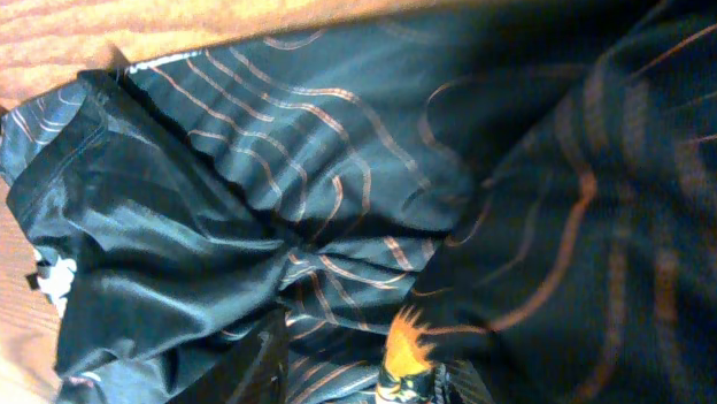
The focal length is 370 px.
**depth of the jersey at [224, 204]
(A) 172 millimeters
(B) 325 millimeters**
A

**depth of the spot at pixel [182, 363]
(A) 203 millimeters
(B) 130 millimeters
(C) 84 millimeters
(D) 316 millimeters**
A

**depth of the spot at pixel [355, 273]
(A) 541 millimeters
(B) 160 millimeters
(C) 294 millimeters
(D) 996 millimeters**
B

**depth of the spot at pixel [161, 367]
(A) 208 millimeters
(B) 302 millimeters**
A

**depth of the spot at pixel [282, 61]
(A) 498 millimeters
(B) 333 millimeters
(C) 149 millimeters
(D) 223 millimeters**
C

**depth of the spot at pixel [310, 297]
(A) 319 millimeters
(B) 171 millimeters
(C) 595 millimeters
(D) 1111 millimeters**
B

